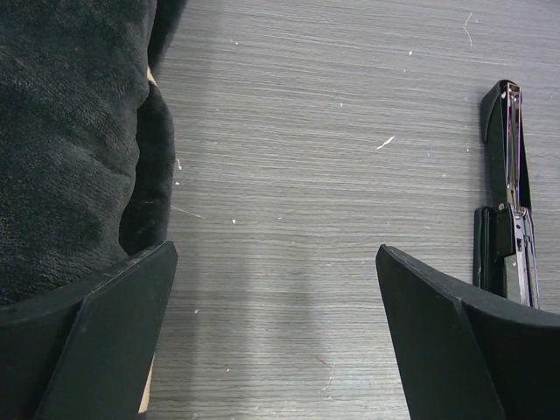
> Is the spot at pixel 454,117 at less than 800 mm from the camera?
yes
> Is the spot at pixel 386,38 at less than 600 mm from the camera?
yes
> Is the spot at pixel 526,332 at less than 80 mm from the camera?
yes
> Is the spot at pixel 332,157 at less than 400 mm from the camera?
yes
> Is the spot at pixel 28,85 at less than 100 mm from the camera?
no
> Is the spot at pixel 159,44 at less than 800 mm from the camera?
yes
